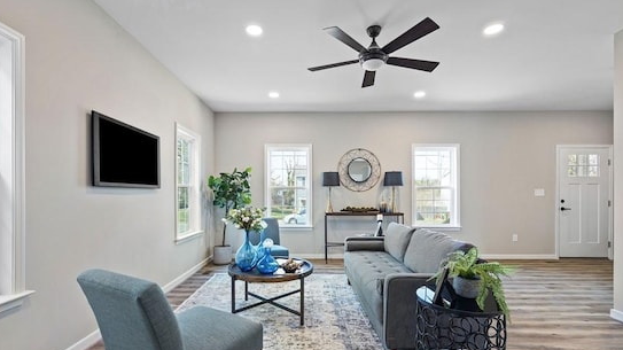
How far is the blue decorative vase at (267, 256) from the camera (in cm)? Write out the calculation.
Opposite edges: (267, 238), (267, 274)
True span: about 32.6 cm
Apparent span = 274 - 238 = 36 px
Focal length: about 300 px
Depth = focal length * true span / apparent span = 300 * 32.6 / 36 = 271.7 cm
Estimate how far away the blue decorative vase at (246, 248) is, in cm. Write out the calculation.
Opposite edges: (249, 231), (237, 266)
True span: about 34.1 cm
Apparent span = sqrt((249 - 237)^2 + (266 - 231)^2) = 37 px
Depth = focal length * true span / apparent span = 300 * 34.1 / 37 = 276.5 cm
